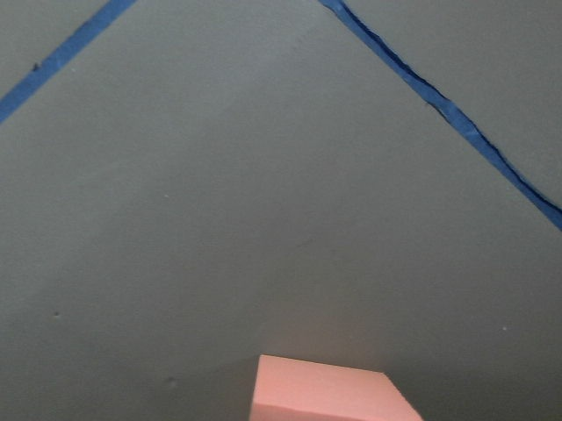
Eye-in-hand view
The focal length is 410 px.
Prompt: Depth of pixel (474, 403) from the viewer (metres)?
Response: approx. 0.201 m

Prompt: At what distance from the camera does pixel (9, 230) appear (metres)?
Response: approx. 0.202 m

Prompt: What's the z-distance of pixel (319, 15) from the camera (metres)?
Response: approx. 0.216 m

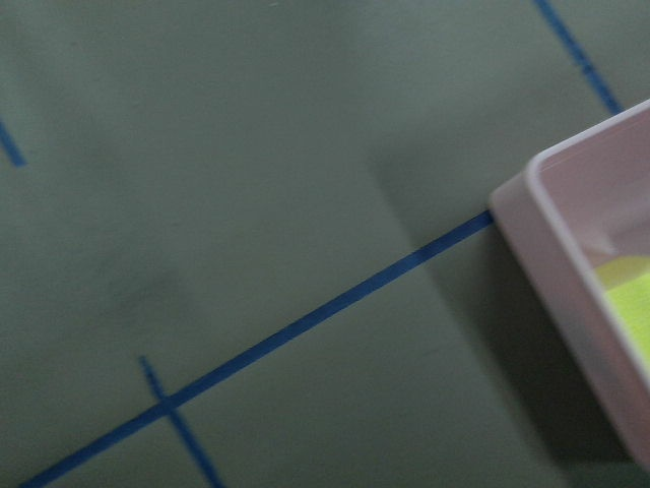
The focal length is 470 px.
Prompt: Depth of pixel (57, 150) from the viewer (metres)?
Response: approx. 0.349 m

Prompt: At what distance from the camera does pixel (537, 379) appear (metres)?
Response: approx. 0.337 m

Prompt: What's the z-distance of pixel (257, 115) from the camera (metres)?
Response: approx. 0.349 m

